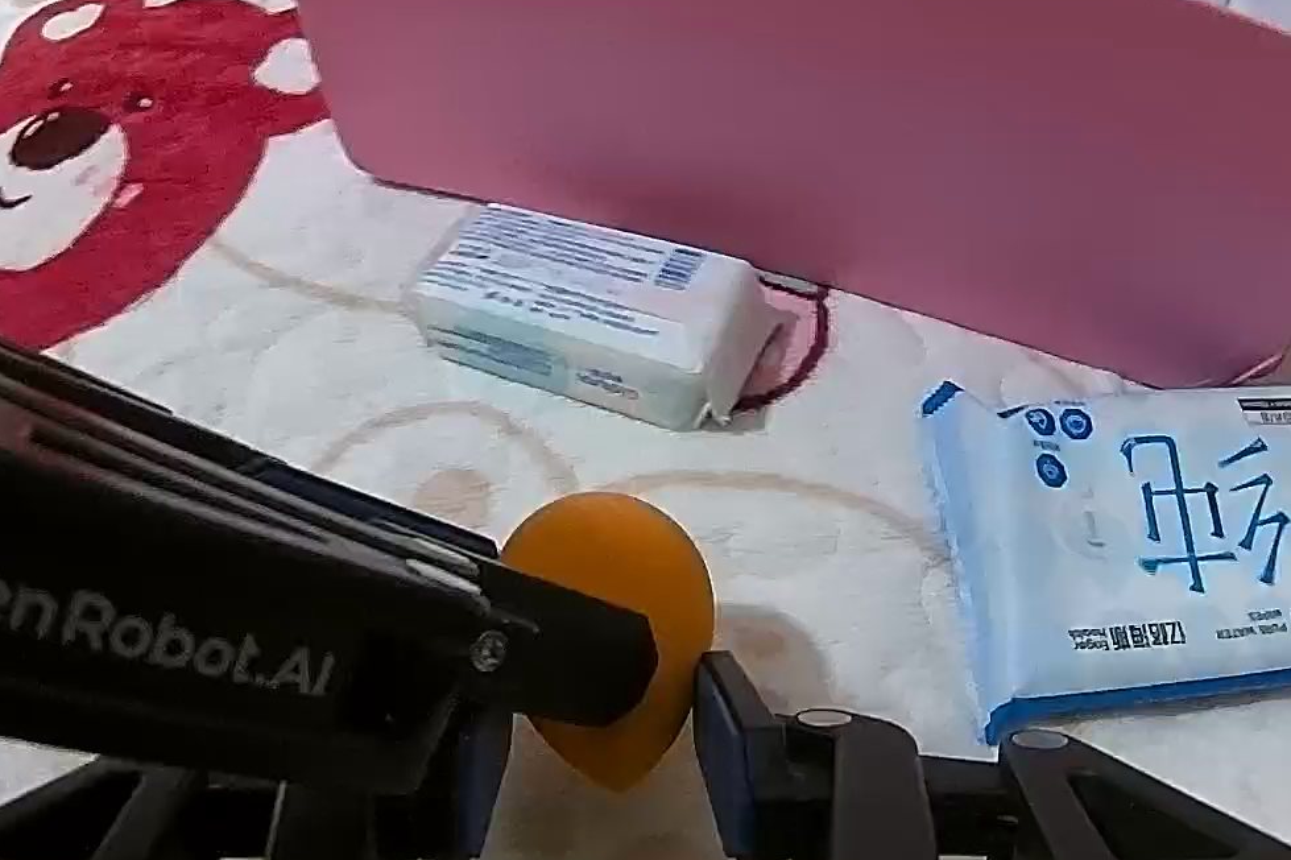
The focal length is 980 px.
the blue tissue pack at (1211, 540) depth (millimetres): 177
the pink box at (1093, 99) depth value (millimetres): 173
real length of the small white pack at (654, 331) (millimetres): 84
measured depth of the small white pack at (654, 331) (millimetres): 219
